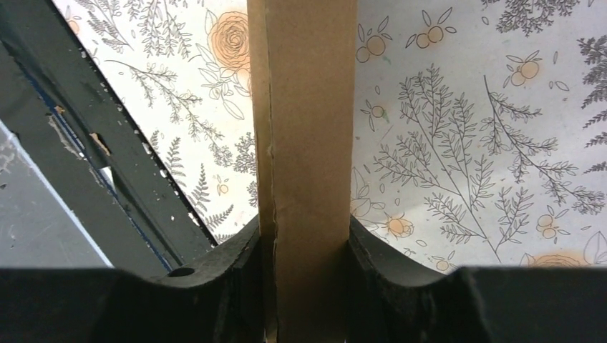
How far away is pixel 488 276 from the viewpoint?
33 millimetres

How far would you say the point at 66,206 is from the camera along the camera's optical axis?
11.99 inches

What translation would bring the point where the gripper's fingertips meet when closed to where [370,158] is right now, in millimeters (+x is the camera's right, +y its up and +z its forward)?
(48, 30, 78)

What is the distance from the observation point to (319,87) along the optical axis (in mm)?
90

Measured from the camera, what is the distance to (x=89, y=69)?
252 mm

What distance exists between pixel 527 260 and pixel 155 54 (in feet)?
1.05

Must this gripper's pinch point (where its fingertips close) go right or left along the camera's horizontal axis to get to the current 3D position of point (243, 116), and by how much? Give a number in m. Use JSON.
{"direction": "left", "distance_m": 0.048}

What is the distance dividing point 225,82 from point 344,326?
18.9 cm

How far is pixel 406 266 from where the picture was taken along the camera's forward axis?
7.6 centimetres

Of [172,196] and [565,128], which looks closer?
[565,128]

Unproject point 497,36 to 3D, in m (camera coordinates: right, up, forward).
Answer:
(0.116, 0.084, 0.186)

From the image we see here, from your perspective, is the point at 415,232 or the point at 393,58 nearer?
the point at 393,58

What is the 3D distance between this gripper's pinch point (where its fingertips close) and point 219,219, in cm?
14.7

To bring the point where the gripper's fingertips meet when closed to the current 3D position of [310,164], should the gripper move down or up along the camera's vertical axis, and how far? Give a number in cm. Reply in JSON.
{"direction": "up", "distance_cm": 2.1}

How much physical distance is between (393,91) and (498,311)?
0.20m

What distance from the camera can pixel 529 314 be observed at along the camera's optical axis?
30 mm

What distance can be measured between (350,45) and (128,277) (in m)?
0.08

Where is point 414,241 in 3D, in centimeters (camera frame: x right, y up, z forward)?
(8.4, -5.2, 24.1)

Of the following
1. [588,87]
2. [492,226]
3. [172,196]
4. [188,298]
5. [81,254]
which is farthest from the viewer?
[81,254]

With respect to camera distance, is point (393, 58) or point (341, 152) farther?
point (393, 58)

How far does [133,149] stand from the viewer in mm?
268

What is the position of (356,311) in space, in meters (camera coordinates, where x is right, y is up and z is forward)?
(0.013, -0.035, 0.078)

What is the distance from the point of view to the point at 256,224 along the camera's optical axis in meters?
0.11

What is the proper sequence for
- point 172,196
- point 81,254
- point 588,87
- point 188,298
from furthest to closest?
point 81,254 → point 172,196 → point 588,87 → point 188,298

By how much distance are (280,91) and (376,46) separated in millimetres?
138

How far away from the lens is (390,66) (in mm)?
204

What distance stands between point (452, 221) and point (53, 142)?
351 millimetres
